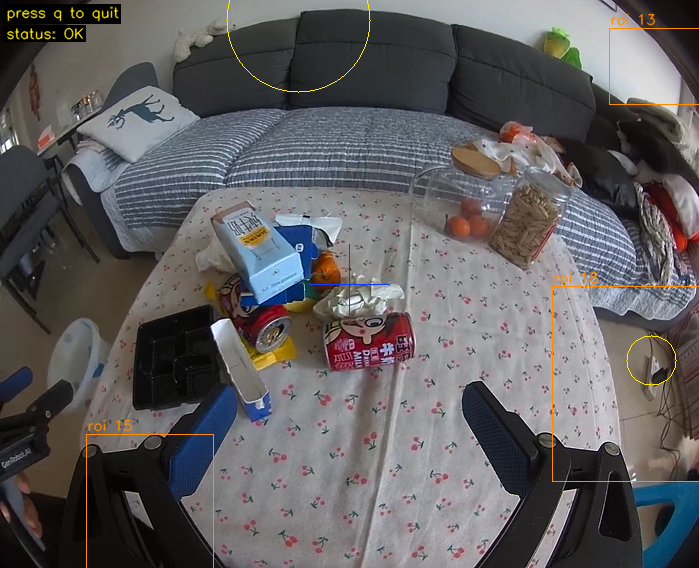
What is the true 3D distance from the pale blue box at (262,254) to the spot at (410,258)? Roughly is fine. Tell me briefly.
225 mm or so.
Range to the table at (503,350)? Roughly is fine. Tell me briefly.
Looks like 292 mm.
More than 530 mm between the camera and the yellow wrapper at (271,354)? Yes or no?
no
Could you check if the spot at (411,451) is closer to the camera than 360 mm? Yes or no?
yes
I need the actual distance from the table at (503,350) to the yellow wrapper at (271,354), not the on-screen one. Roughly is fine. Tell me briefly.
Straight line: 273 mm.
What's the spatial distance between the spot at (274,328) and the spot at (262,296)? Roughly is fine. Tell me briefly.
Estimated: 50 mm.
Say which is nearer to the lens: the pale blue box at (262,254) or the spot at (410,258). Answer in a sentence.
The pale blue box at (262,254) is in front.
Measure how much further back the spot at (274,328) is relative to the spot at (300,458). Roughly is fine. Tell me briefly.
Estimated 35 mm.
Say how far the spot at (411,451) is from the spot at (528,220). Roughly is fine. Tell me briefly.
Around 355 mm.
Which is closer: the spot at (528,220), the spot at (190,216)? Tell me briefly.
The spot at (528,220).
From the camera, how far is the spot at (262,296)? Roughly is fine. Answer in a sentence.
The depth is 221 mm.
